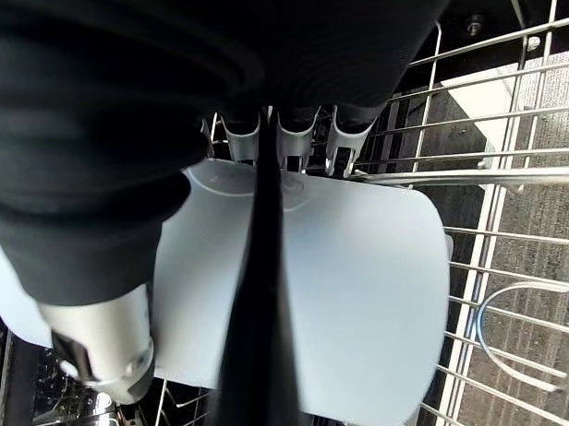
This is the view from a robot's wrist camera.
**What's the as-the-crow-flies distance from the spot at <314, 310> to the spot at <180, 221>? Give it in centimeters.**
6 cm.

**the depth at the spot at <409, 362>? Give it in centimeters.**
11 cm.

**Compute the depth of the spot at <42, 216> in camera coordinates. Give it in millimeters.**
55 mm.

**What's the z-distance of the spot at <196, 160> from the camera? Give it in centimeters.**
7 cm.

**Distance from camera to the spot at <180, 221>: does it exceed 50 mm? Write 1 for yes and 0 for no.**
1

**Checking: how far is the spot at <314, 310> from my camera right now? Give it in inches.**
4 in.

